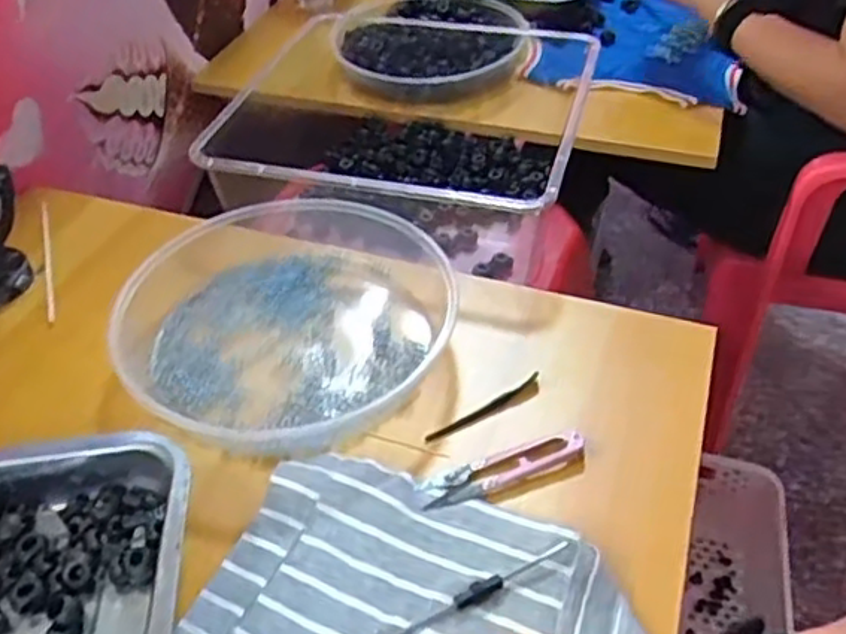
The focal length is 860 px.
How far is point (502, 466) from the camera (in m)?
0.496
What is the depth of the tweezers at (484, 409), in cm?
54.1
